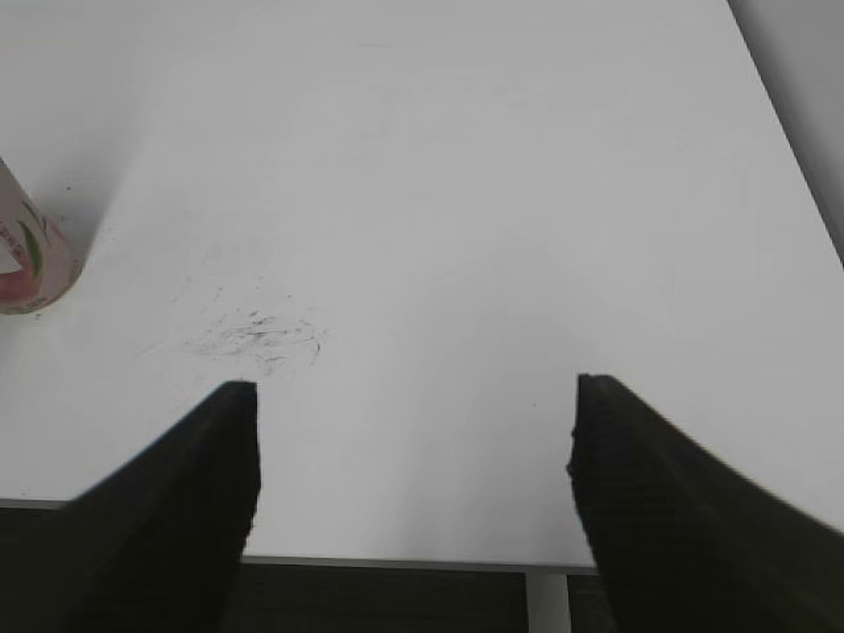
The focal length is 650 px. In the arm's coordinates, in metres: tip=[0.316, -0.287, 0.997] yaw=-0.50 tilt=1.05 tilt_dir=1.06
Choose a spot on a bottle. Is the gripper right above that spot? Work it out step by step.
Bottle: pixel (40, 269)
Going straight down, the gripper lands at: (403, 629)
Offset right in the image ≈ -0.223 m
Offset up in the image ≈ 0.198 m
Image right, in the arm's axes = (cos(yaw), sin(yaw)) = (cos(-0.50), sin(-0.50)) = (0.878, -0.479)
Image up, in the arm's axes = (-sin(yaw), cos(yaw)) = (0.479, 0.878)
Move = offset right · image right + offset up · image up = -0.223 · (0.878, -0.479) + 0.198 · (0.479, 0.878) = (-0.101, 0.281) m
Goal = tip + move = (0.316, -0.287) + (-0.101, 0.281) = (0.215, -0.006) m
Distance to move = √((-0.101)² + 0.281²) = 0.299 m
Lined up (within 0.02 m)? 0.299 ≥ 0.02, so no
